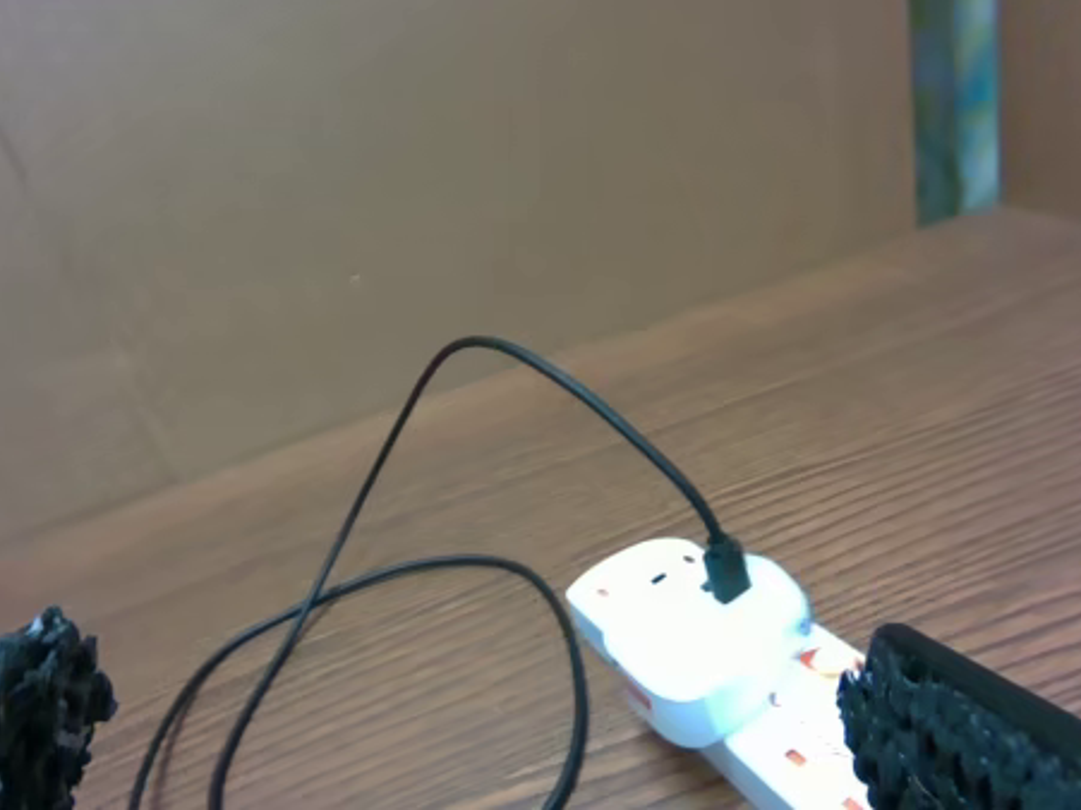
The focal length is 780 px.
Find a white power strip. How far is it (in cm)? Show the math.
Pixel: (729, 667)
Edge pixels: (670, 739), (809, 618)
Size in pixels = sqrt((809 - 670)**2 + (739 - 618)**2) = 184 px
True size ~ 6.3 cm
Depth = focal length * true size / size in pixels = 780 * 6.3 / 184 = 26.7 cm
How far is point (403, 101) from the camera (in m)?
0.56
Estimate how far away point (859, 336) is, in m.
0.53
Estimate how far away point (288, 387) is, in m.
0.62
